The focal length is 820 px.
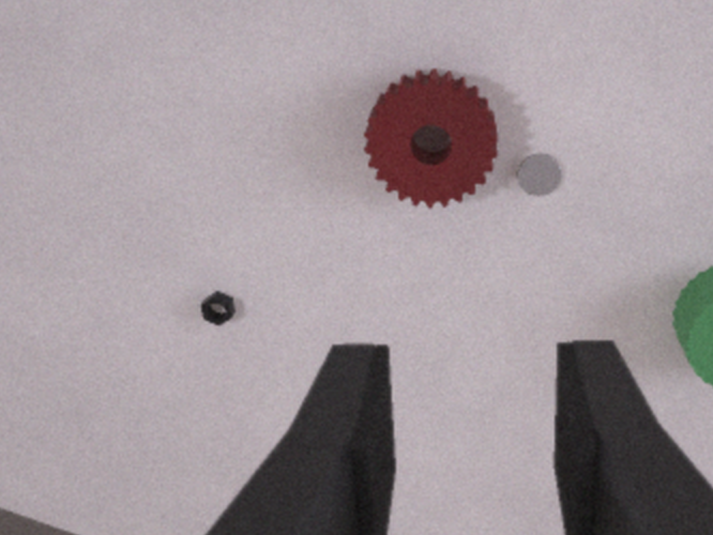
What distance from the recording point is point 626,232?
1.150 ft

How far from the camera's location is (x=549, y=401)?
39.2cm

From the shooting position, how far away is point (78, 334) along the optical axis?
0.405 m

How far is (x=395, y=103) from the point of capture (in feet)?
1.054

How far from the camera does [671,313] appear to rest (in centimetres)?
36.4

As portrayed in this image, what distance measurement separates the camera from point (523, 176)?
34.4 centimetres

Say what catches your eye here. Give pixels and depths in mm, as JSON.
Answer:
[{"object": "nut", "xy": [215, 315], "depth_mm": 388}, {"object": "coin", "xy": [538, 174], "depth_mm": 343}, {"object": "gear", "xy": [420, 163], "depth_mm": 330}]

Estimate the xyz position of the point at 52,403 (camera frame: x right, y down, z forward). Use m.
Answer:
(-0.143, 0.065, 0.423)

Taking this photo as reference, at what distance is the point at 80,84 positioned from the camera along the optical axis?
0.354 metres

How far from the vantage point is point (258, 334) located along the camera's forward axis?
394 millimetres
